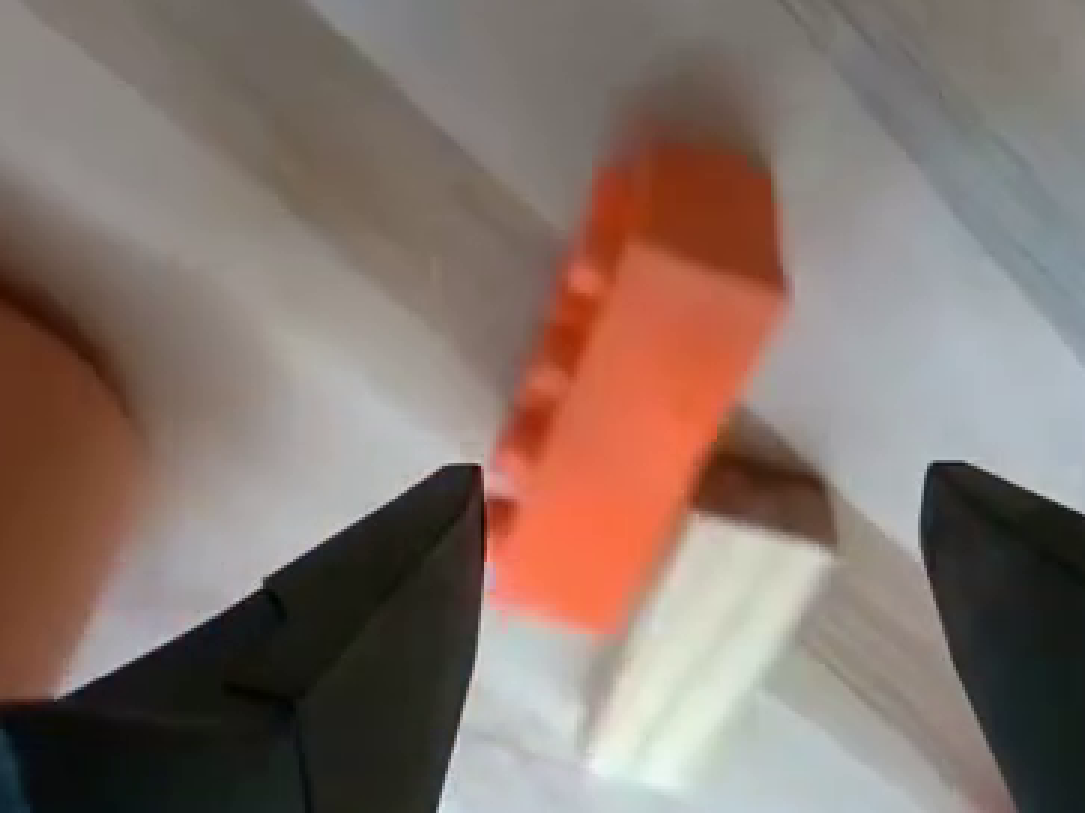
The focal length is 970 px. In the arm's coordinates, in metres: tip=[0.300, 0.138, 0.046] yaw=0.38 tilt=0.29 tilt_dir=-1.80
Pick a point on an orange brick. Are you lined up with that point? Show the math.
Orange brick: at (635, 396)
Spot straight below the gripper: (711, 447)
Offset right in the picture ≈ -0.009 m
Offset up in the picture ≈ 0.008 m
Picture right, in the arm's axes = (cos(yaw), sin(yaw)) = (cos(0.38), sin(0.38)) = (0.929, 0.371)
Picture up, in the arm's axes = (-sin(yaw), cos(yaw)) = (-0.371, 0.929)
Move = offset right × picture right + offset up × picture up = -0.009 × (0.929, 0.371) + 0.008 × (-0.371, 0.929) = (-0.011, 0.004) m
Target = tip + move = (0.300, 0.138) + (-0.011, 0.004) = (0.289, 0.142) m
Length of the move = √((-0.011)² + 0.004²) = 0.012 m
Lined up (within 0.02 m)? 0.012 < 0.02, so yes
